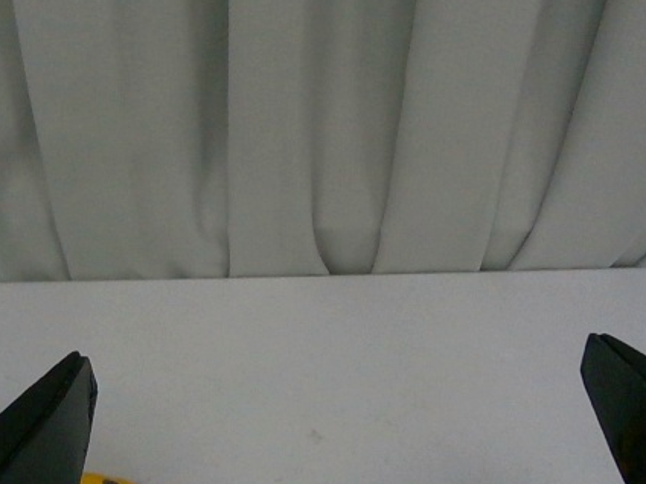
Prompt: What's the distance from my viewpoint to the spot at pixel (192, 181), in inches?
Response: Roughly 18.4 inches from the viewpoint.

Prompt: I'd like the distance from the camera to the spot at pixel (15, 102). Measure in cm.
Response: Depth: 41.7 centimetres.

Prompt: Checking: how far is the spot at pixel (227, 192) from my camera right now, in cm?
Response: The camera is 46.9 centimetres from the spot at pixel (227, 192).

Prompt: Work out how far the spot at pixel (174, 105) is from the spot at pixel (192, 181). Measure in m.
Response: Estimated: 0.067 metres.

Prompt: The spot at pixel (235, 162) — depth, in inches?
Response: Looks like 17.6 inches.

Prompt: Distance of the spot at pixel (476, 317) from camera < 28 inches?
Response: yes

